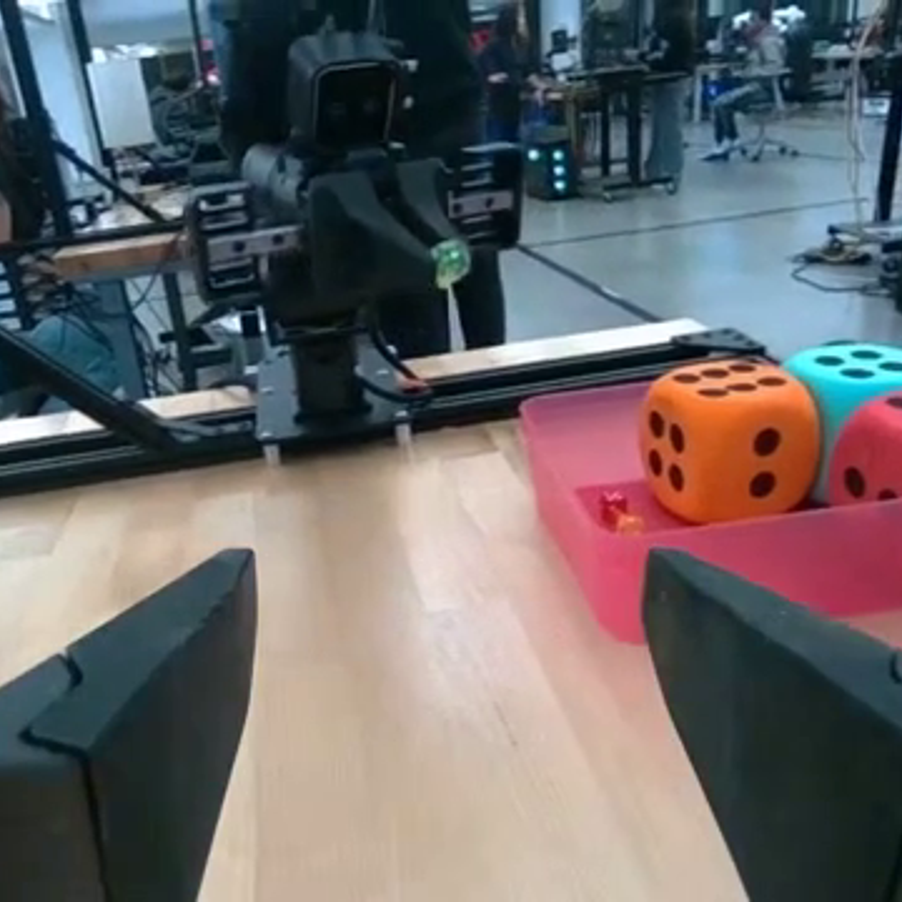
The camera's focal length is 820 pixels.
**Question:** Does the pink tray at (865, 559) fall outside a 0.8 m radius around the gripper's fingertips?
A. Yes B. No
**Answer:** B. No

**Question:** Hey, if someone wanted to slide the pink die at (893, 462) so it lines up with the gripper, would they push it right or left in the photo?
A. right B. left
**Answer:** B. left

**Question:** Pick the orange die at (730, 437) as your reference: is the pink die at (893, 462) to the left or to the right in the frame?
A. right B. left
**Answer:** A. right

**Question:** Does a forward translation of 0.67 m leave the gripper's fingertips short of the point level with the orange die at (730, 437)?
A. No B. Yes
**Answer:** A. No

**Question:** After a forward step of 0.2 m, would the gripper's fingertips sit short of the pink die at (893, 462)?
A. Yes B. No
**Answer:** A. Yes

